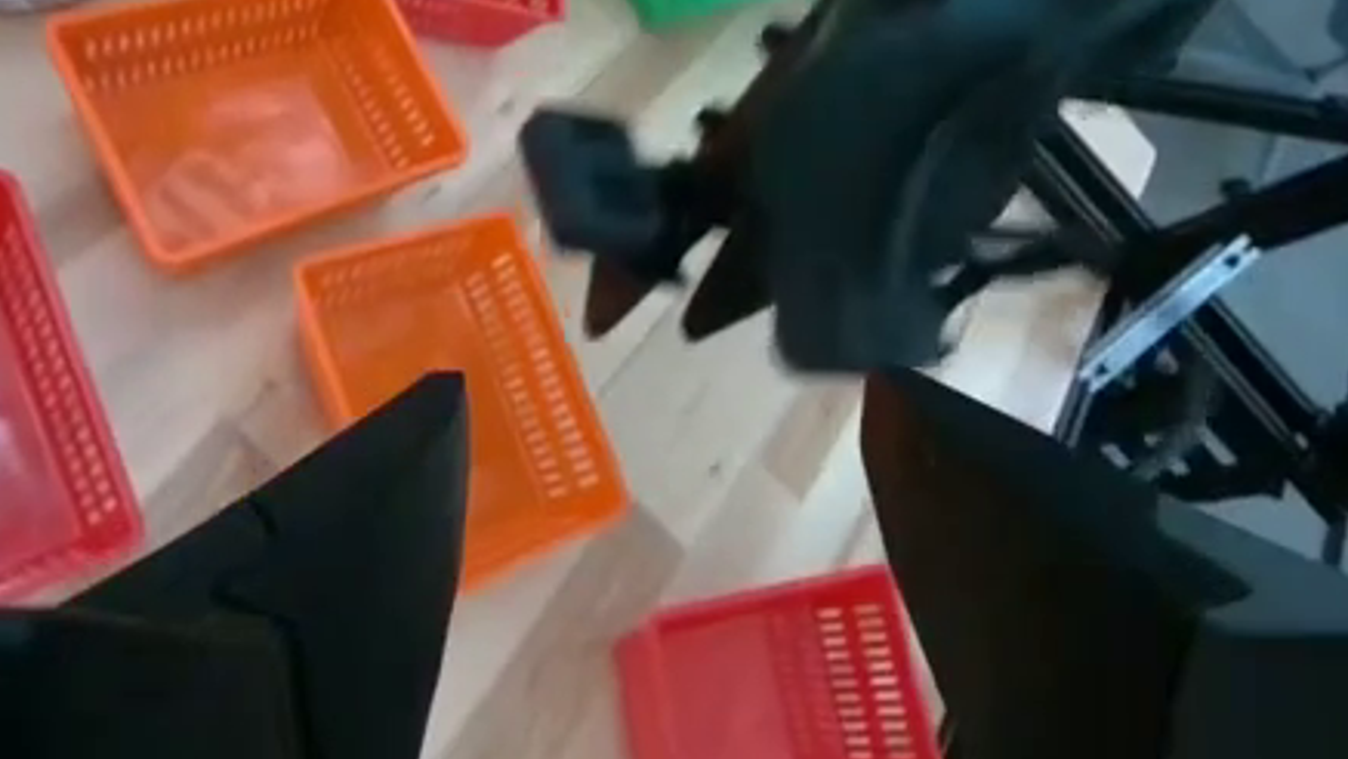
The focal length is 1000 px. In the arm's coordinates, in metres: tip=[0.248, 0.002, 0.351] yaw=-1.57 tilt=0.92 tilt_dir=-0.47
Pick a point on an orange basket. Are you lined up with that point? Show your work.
Orange basket: at (266, 112)
Spot straight below the gripper: (133, 628)
Gap right in the picture ≈ 0.021 m
Gap up in the picture ≈ 0.243 m
Picture right, in the arm's axes = (cos(yaw), sin(yaw)) = (cos(-1.57), sin(-1.57)) = (0.001, -1.000)
Picture up, in the arm's axes = (-sin(yaw), cos(yaw)) = (1.000, 0.001)
Move = gap right · picture right + gap up · picture up = 0.021 · (0.001, -1.000) + 0.243 · (1.000, 0.001) = (0.243, -0.021) m
Target = tip + move = (0.248, 0.002) + (0.243, -0.021) = (0.491, -0.019) m
Length of the move = √(0.243² + (-0.021)²) = 0.244 m
Lined up (within 0.02 m)? 0.244 ≥ 0.02, so no
